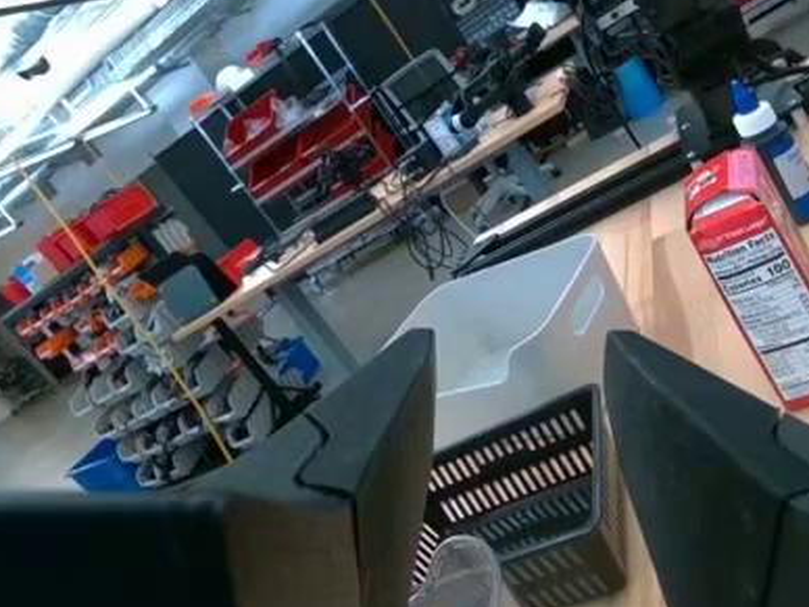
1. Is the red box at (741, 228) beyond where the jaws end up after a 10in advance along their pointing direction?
No.
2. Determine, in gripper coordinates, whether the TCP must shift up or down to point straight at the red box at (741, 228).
down
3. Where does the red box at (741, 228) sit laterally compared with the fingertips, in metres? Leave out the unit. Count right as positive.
0.120
